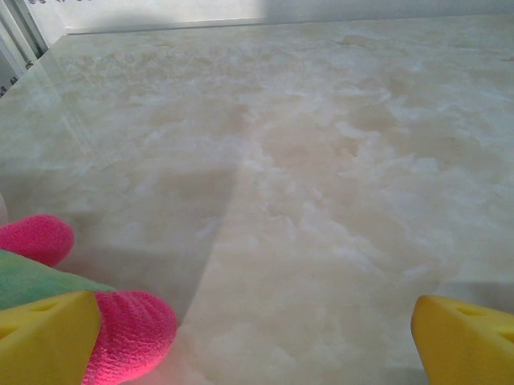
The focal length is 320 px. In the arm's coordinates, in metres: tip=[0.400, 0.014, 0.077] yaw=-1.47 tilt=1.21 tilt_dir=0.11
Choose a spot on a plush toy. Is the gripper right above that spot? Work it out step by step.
Plush toy: pixel (128, 329)
Going straight down, the gripper lands at: (257, 370)
Error right in the image: about -0.048 m
Error up in the image: about 0.004 m
Image right, in the arm's axes = (cos(yaw), sin(yaw)) = (cos(-1.47), sin(-1.47)) = (0.101, -0.995)
Image up, in the arm's axes = (-sin(yaw), cos(yaw)) = (0.995, 0.101)
Move = error right * image right + error up * image up = -0.048 * (0.101, -0.995) + 0.004 * (0.995, 0.101) = (-0.001, 0.048) m
Goal = tip + move = (0.400, 0.014) + (-0.001, 0.048) = (0.399, 0.062) m
Length of the move = sqrt((-0.001)^2 + 0.048^2) = 0.048 m
Lined up (within 0.02 m)? 0.048 >= 0.02, so no
